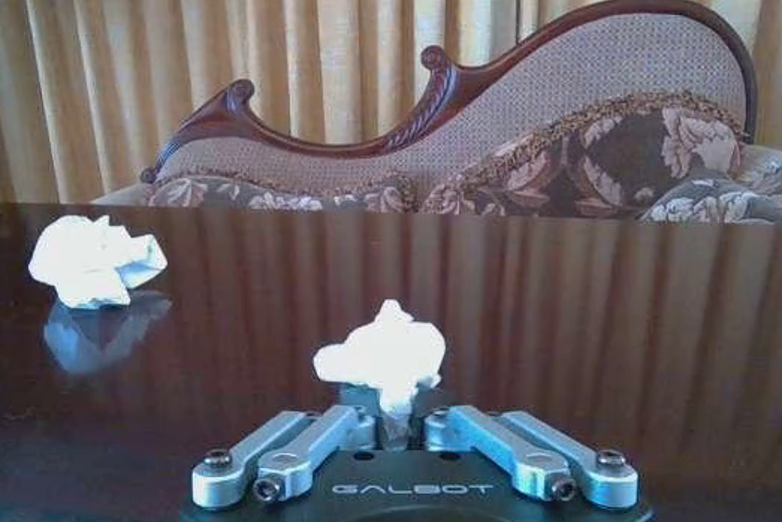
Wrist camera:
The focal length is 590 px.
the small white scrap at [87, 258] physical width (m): 0.05
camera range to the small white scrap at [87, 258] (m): 0.32
